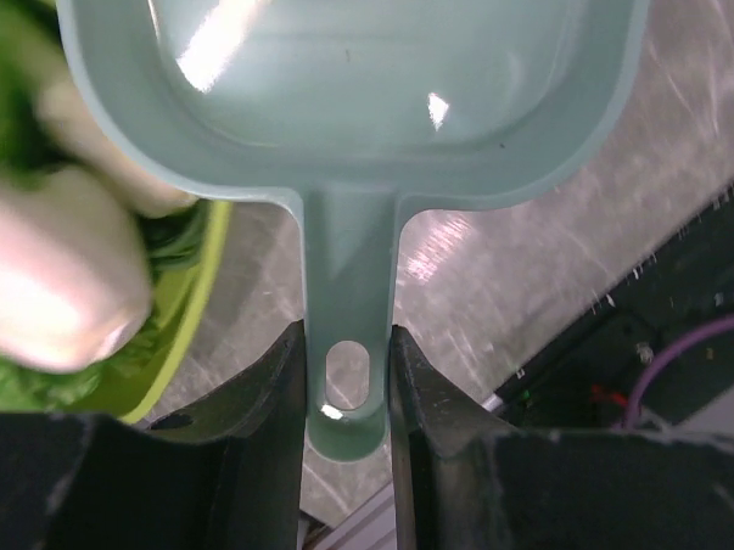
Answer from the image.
From the lens, pixel (175, 168) is about 12.2 cm away.
From the camera, pixel (367, 144) is more distant than pixel (257, 400) by 5.3 cm.
The 3D distance between pixel (175, 168) and pixel (412, 213) comes to 6.2 cm.
Pixel (171, 119) and pixel (257, 400) sit about 8.8 cm from each other.
Pixel (367, 144) and pixel (368, 27) sit about 3.1 cm from each other.
Relative to the camera, pixel (368, 27) sits at a depth of 13.2 cm.
The range from the camera to pixel (171, 119) is 13.4 cm.
The z-distance from the camera to pixel (412, 213) is 12.6 cm.
